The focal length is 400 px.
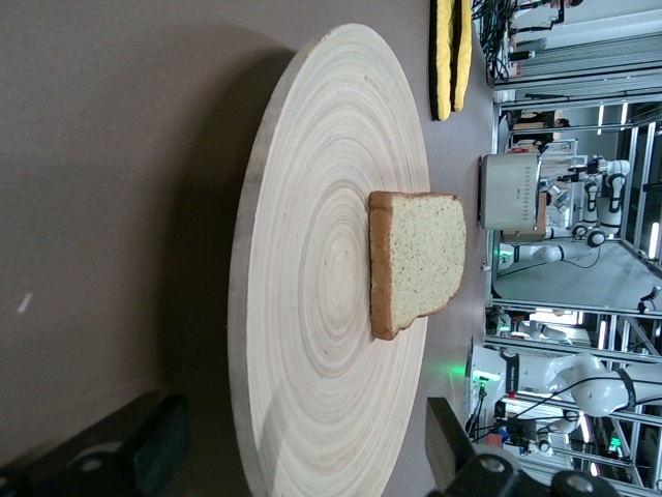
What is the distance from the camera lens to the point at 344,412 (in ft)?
0.877

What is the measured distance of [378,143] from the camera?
0.293 metres

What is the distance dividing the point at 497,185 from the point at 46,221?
4.443ft

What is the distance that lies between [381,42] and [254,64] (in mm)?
86

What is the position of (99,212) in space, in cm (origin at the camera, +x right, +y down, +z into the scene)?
(-7.2, -1.2, 12.2)

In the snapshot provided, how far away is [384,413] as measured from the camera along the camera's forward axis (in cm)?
31.5

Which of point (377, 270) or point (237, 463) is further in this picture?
point (377, 270)

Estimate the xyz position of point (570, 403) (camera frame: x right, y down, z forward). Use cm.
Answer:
(68.7, 43.7, 115.6)

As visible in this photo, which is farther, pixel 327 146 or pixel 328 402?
pixel 328 402

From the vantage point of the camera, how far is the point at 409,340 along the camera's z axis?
36.4 cm

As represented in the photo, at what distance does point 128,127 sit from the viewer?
0.427 ft

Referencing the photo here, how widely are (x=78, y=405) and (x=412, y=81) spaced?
18.20 inches

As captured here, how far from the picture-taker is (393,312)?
31.3cm

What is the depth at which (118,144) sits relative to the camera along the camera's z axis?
12.7 cm

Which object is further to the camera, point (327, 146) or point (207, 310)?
point (327, 146)

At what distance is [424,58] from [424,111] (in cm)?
6.7

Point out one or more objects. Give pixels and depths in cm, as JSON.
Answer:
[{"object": "bread", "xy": [418, 259], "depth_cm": 33.4}, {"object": "plate", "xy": [322, 206], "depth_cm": 23.5}]

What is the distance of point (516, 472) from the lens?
101 mm
